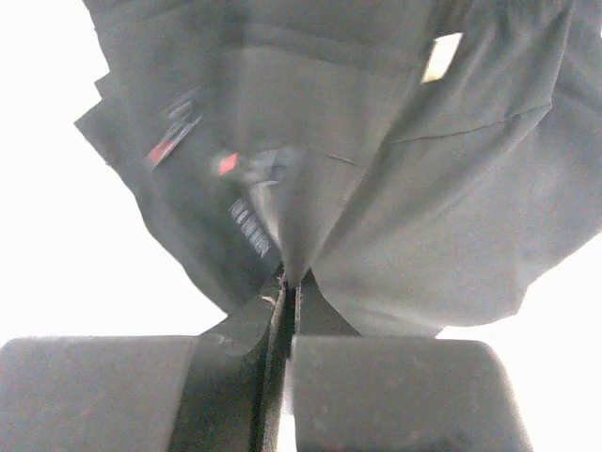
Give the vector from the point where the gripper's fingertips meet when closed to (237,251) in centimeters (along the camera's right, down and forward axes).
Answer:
(-3.0, -0.5, 3.8)

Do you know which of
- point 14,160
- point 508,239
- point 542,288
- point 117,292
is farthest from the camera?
point 542,288

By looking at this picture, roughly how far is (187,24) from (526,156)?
201 mm

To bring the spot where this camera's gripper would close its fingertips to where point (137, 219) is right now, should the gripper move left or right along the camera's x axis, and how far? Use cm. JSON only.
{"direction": "left", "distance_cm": 7.8}

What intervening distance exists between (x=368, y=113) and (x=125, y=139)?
0.12 meters

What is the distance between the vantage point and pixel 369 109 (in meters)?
0.19

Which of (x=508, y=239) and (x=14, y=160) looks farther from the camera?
(x=508, y=239)

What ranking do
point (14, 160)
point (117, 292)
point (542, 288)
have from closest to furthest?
point (14, 160) → point (117, 292) → point (542, 288)

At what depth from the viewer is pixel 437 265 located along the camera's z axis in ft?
0.73

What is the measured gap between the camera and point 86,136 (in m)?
0.16

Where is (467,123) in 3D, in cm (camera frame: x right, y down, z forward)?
(8.6, -5.4, 19.9)

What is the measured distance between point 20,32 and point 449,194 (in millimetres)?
210

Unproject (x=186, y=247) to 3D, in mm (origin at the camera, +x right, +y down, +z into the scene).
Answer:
(-60, 11, 180)

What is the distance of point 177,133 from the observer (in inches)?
6.72

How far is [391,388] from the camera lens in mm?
31

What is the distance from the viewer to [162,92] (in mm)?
165

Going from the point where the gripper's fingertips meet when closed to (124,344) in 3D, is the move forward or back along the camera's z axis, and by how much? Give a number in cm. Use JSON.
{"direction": "back", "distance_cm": 11.6}

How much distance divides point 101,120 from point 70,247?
63mm

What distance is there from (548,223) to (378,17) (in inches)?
6.65

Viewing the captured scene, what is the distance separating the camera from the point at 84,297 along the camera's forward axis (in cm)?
18.5

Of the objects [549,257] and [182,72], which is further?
[549,257]

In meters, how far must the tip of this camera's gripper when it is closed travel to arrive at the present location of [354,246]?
0.06

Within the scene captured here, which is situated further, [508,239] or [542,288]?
[542,288]

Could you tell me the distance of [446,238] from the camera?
22.1cm

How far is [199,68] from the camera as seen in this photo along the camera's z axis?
0.546ft

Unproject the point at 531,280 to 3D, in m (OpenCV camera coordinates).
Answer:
(0.151, 0.038, 0.248)

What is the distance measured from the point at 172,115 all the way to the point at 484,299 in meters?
0.22
